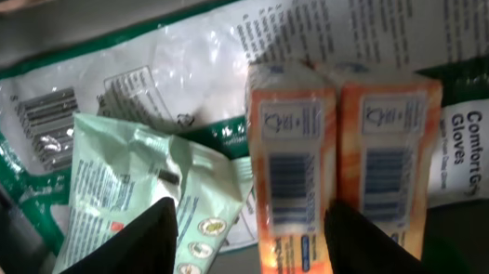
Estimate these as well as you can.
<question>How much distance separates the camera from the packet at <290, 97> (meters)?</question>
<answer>Its depth is about 0.082 m.</answer>
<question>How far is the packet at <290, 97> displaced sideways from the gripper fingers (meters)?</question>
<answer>I'd say 0.012 m to the right.</answer>
